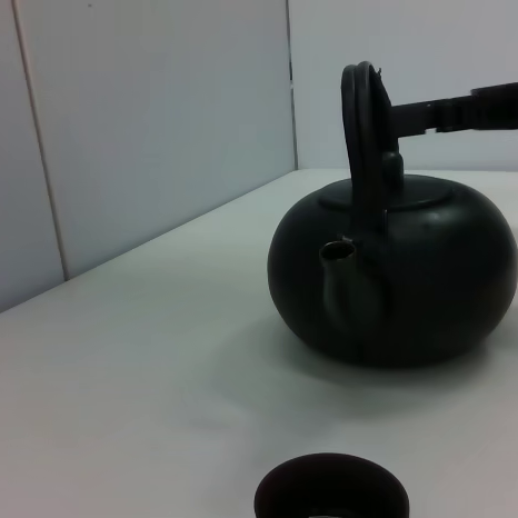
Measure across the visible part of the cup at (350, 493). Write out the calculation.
Actual size ≈ 4.7 cm
Opposite edges: (256, 493), (406, 493)
Size in pixels = 406 - 256 = 150 px
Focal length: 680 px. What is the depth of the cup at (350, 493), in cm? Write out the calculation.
Distance from the camera = focal length × actual size / size in pixels = 680 × 4.7 / 150 = 21.3 cm
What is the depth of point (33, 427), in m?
0.35
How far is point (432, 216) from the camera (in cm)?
33.3
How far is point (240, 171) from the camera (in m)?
0.74
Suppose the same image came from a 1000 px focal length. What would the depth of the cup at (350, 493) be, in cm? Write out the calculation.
Distance from the camera = focal length × actual size / size in pixels = 1000 × 4.7 / 150 = 31.3 cm
